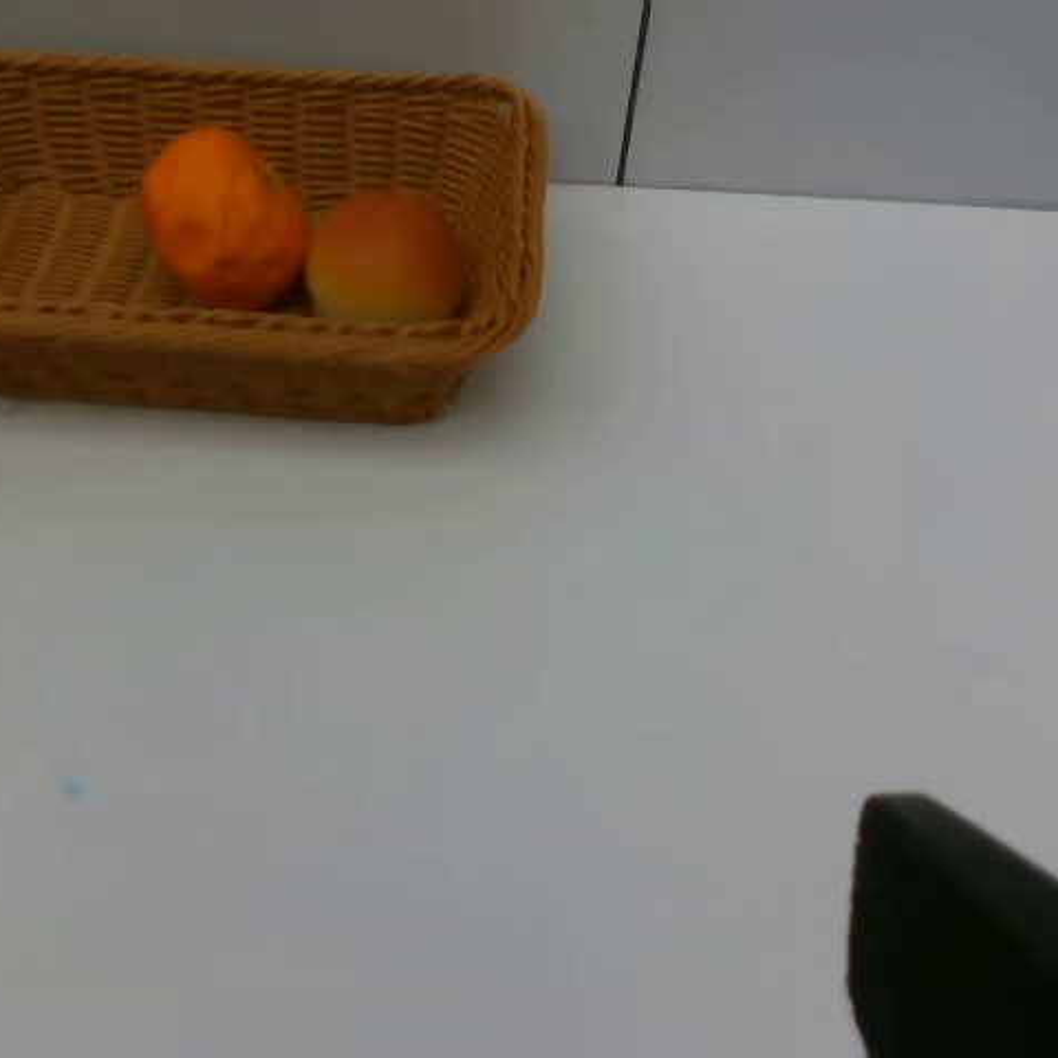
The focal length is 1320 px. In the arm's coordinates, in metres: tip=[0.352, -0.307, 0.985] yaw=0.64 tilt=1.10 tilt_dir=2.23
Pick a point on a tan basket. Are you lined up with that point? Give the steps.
Tan basket: at (155, 364)
Spot straight below the gripper: below the picture
Error right in the picture ≈ -0.089 m
Error up in the picture ≈ 0.331 m
Picture right, in the arm's axes = (cos(yaw), sin(yaw)) = (cos(0.64), sin(0.64)) = (0.802, 0.597)
Picture up, in the arm's axes = (-sin(yaw), cos(yaw)) = (-0.597, 0.802)
Move = error right × picture right + error up × picture up = -0.089 × (0.802, 0.597) + 0.331 × (-0.597, 0.802) = (-0.269, 0.212) m
New position = tip + move = (0.352, -0.307) + (-0.269, 0.212) = (0.083, -0.095) m
Length of the move = √((-0.269)² + 0.212²) = 0.342 m
Lined up (within 0.02 m)? 0.342 ≥ 0.02, so no
